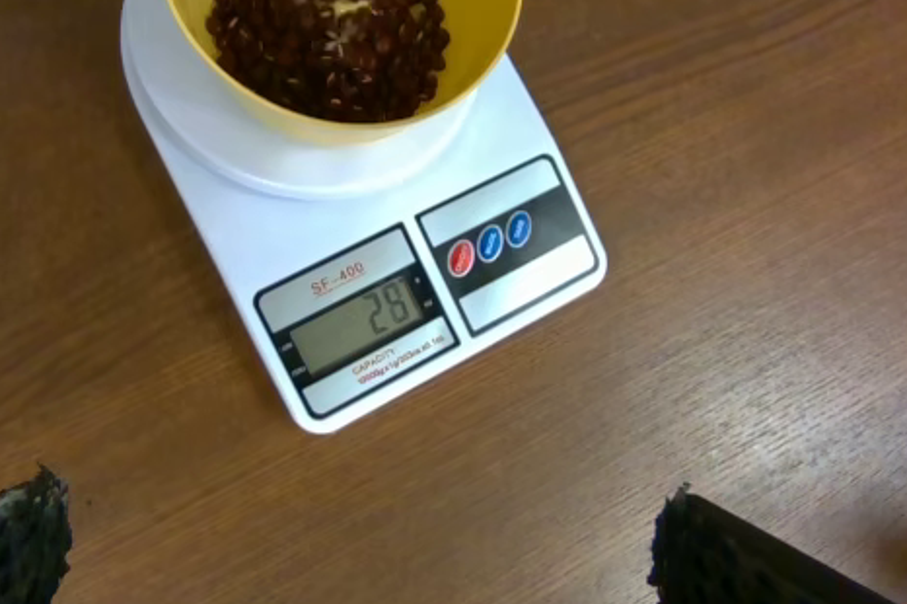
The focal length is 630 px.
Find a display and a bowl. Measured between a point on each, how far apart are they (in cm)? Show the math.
Display: pixel (378, 314), depth ≈ 25.5 cm
Bowl: pixel (477, 12), depth ≈ 23.4 cm
Difference across the image ≈ 11.8 cm
Depth difference = 25.5 - 23.4 = 2.1 cm
Total distance = √(difference across the image² + depth difference²) = √(11.8² + 2.1²) = 12.0 cm
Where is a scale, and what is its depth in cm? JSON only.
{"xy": [399, 246], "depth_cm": 25.8}
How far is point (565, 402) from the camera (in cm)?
28.2
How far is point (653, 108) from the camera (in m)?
0.310
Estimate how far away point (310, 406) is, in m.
0.247
